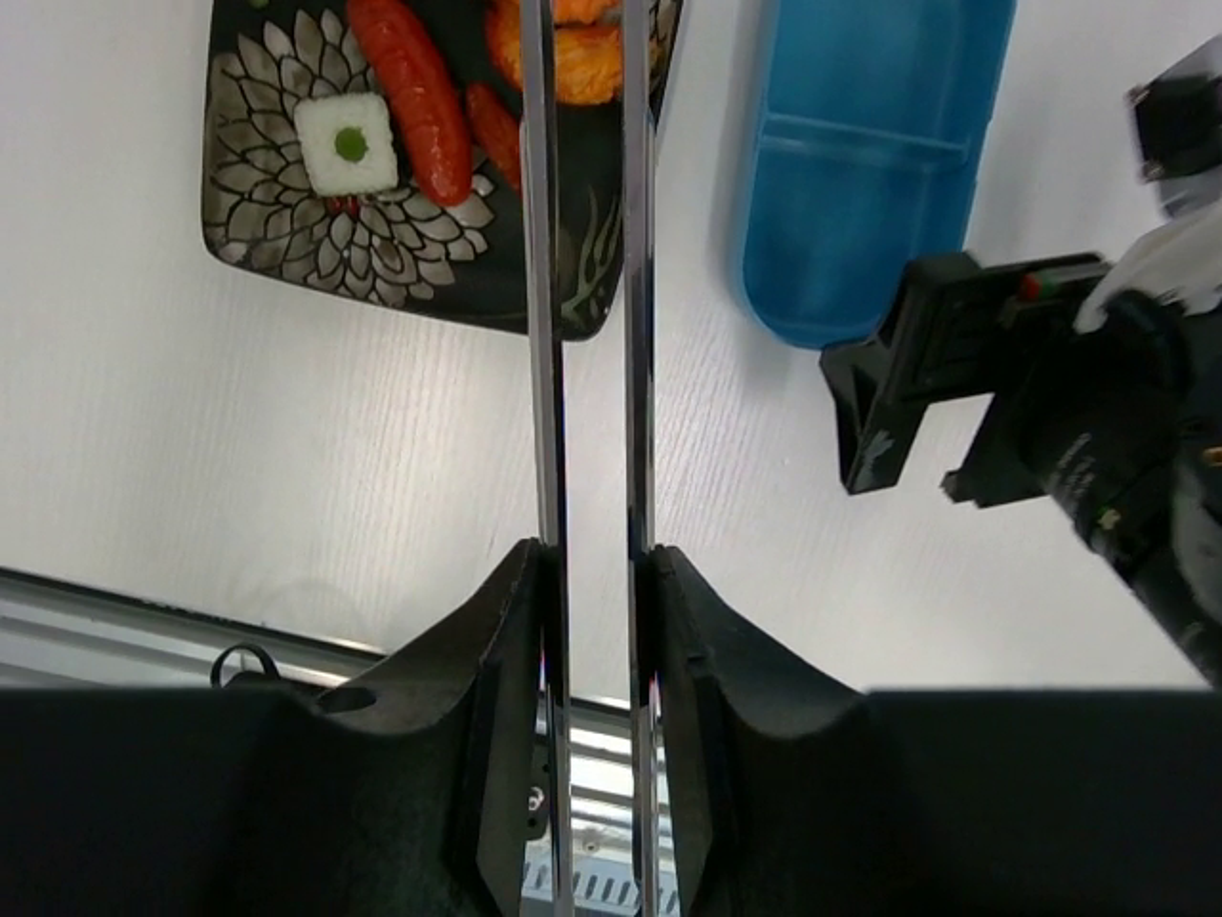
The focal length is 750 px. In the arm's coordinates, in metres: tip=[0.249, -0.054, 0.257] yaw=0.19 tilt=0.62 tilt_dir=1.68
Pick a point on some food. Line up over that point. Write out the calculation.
Food: pixel (396, 46)
Going straight down, the gripper lands at: (581, 387)
Error right in the image ≈ -0.080 m
Error up in the image ≈ 0.150 m
Image right, in the arm's axes = (cos(yaw), sin(yaw)) = (cos(0.19), sin(0.19)) = (0.982, 0.189)
Image up, in the arm's axes = (-sin(yaw), cos(yaw)) = (-0.189, 0.982)
Move = error right × image right + error up × image up = -0.080 × (0.982, 0.189) + 0.150 × (-0.189, 0.982) = (-0.107, 0.132) m
New position = tip + move = (0.249, -0.054) + (-0.107, 0.132) = (0.142, 0.078) m
Distance to move = √((-0.107)² + 0.132²) = 0.170 m
Lined up already (within 0.02 m)? 0.170 ≥ 0.02, so no
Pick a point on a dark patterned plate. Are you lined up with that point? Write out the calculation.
Dark patterned plate: pixel (392, 249)
Going straight down, the gripper lands at: (581, 387)
Error right in the image ≈ -0.091 m
Error up in the image ≈ 0.067 m
Image right, in the arm's axes = (cos(yaw), sin(yaw)) = (cos(0.19), sin(0.19)) = (0.982, 0.189)
Image up, in the arm's axes = (-sin(yaw), cos(yaw)) = (-0.189, 0.982)
Move = error right × image right + error up × image up = -0.091 × (0.982, 0.189) + 0.067 × (-0.189, 0.982) = (-0.102, 0.049) m
New position = tip + move = (0.249, -0.054) + (-0.102, 0.049) = (0.147, -0.005) m
Distance to move = √((-0.102)² + 0.049²) = 0.113 m
Lined up (within 0.02 m)? 0.113 ≥ 0.02, so no
